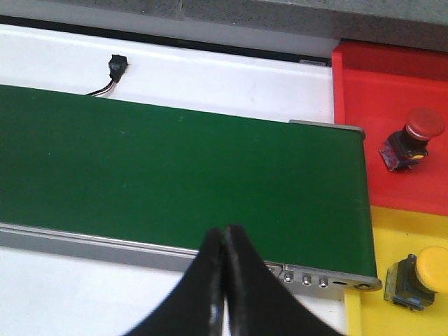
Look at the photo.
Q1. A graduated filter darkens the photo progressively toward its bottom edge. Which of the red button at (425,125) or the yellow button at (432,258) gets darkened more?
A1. the yellow button

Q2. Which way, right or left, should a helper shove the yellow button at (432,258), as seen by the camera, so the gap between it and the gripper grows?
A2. right

